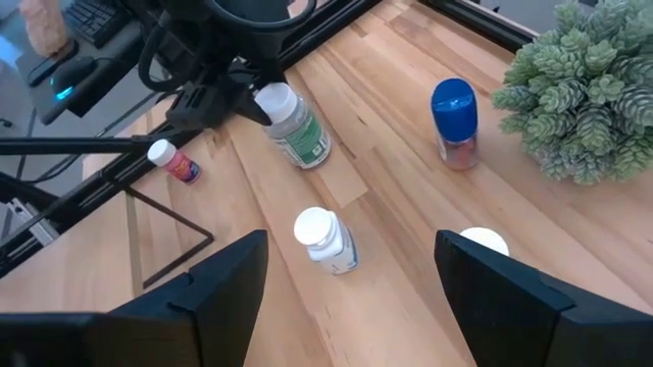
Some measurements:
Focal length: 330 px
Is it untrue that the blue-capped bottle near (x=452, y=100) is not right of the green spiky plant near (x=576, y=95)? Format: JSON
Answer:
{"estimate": "no"}
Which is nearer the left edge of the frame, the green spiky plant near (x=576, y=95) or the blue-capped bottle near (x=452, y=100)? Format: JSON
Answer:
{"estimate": "the blue-capped bottle"}
